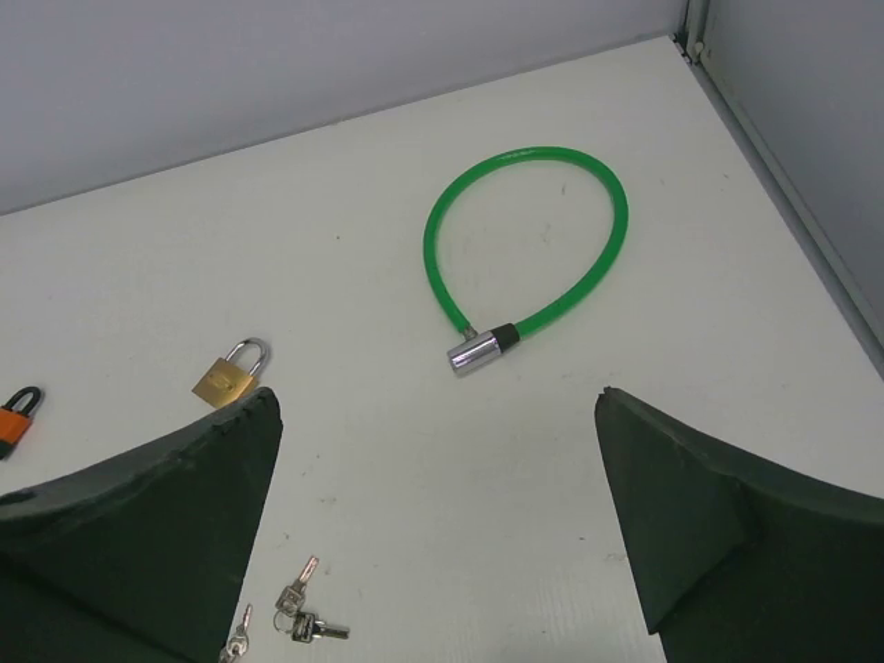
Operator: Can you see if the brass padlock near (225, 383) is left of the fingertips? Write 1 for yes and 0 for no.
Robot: 1
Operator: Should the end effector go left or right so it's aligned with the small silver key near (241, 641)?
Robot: left
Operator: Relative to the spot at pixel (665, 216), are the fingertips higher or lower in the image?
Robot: lower
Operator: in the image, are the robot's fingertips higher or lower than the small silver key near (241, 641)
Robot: higher
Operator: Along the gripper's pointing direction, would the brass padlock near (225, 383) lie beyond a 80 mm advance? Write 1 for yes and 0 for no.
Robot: 1
